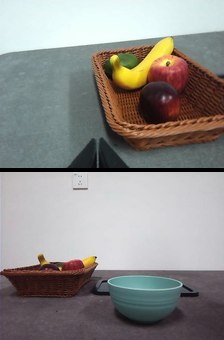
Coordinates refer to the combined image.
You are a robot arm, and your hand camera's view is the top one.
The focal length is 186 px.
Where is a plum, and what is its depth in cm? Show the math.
Pixel: (160, 102)
Edge pixels: (139, 102), (180, 102)
Size in the image = 180 - 139 = 41 px
Real size ≈ 5.8 cm
Distance from the camera = focal length × real size / size in the image = 186 × 5.8 / 41 = 26.3 cm
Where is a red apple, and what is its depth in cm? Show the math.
Pixel: (168, 71)
Edge pixels: (151, 65), (188, 78)
Size in the image = √((188 - 151)² + (78 - 65)²) = 39 px
Real size ≈ 6.6 cm
Distance from the camera = focal length × real size / size in the image = 186 × 6.6 / 39 = 31.5 cm
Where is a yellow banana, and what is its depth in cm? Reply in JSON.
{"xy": [139, 67], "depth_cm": 37.6}
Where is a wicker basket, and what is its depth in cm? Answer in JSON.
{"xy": [156, 129], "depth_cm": 21.6}
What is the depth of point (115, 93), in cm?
37.6
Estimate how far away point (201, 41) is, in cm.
65.0
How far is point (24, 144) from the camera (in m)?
0.29
